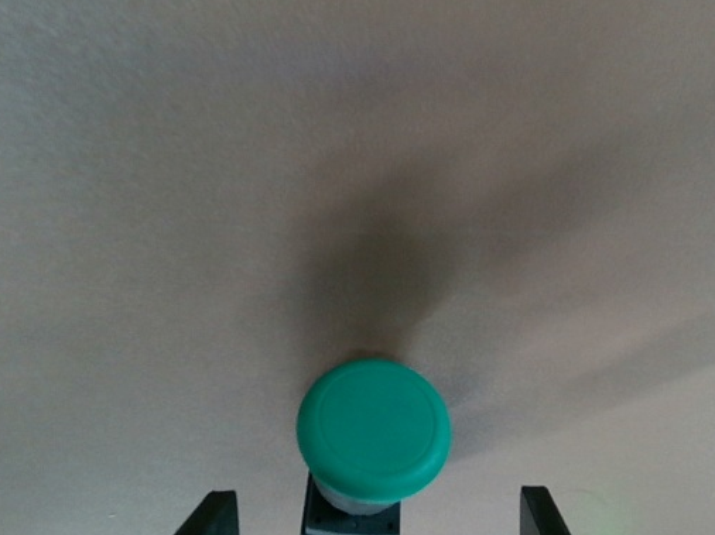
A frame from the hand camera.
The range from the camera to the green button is 13.0 cm.
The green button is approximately 3.8 cm in width.
